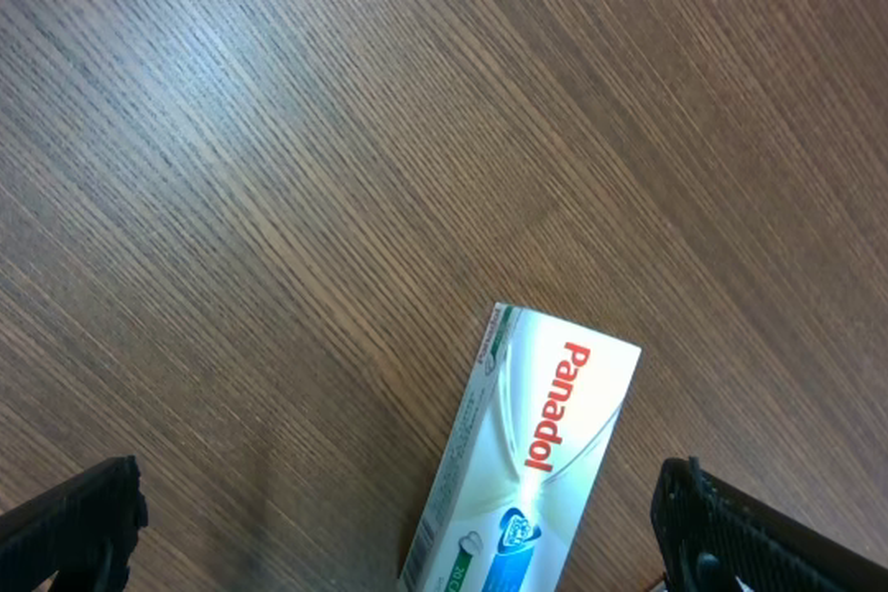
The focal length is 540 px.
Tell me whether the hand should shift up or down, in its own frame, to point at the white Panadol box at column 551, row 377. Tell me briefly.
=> The gripper should go down.
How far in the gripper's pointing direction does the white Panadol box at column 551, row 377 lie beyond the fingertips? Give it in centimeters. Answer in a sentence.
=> Ignoring sideways offset, the white Panadol box is ahead of the fingertips along the tool axis by 8.7 cm.
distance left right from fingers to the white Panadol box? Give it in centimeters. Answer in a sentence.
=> The off-center distance of the white Panadol box from the gripper centerline is 5.4 cm to the right.
